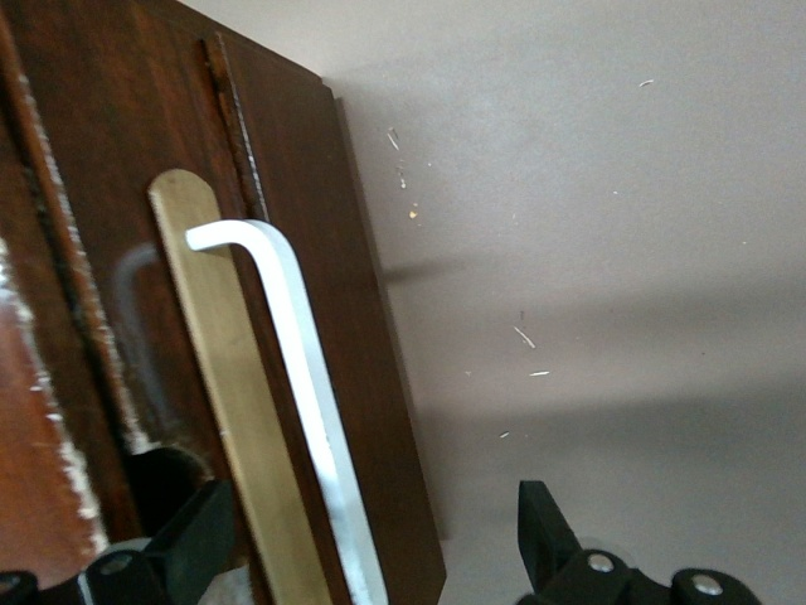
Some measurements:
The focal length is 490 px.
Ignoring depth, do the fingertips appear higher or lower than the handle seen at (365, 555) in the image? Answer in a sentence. The fingertips are higher in the image.
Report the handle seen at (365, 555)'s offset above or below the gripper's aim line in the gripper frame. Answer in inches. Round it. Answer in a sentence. The gripper's vertical error to the handle seen at (365, 555), expressed in its own frame, is 1 in down.
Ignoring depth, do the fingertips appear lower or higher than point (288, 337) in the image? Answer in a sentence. The fingertips are lower in the image.
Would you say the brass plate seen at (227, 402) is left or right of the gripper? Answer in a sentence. The side of the gripper that the brass plate seen at (227, 402) is on is the left.
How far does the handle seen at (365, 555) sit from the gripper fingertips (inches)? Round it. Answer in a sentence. Measured at the fingertips, my distance to the handle seen at (365, 555) is 1 in.
